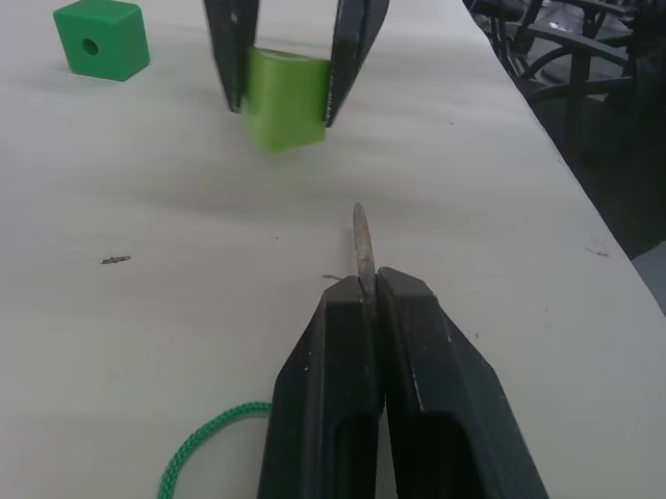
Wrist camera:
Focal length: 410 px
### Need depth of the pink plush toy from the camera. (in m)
Not in the image.

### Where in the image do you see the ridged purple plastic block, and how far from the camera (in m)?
Not found.

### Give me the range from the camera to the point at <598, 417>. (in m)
0.095

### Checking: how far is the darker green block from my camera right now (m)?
0.189

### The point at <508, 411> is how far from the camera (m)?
0.060

